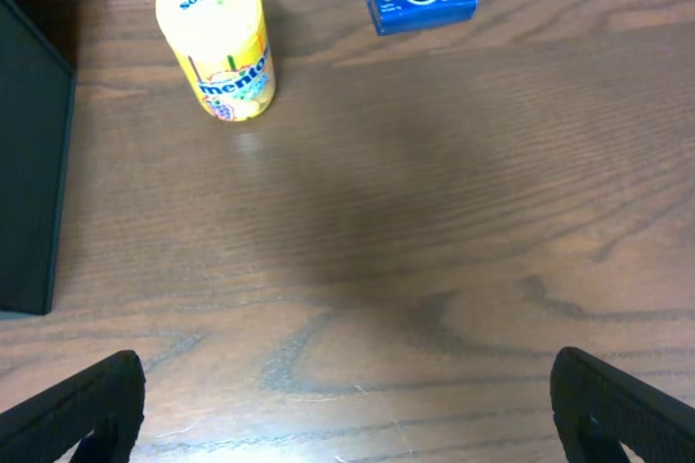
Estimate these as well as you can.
Which way would you flick the bottle located at (214, 32), right or left from the camera's view, to widen its gap to the blue Eclipse pack?
Left

In a pixel editor, which arrow, left or right, would you hold to drag a marker placed on the blue Eclipse pack over to the bottle located at (214, 32)?
Left

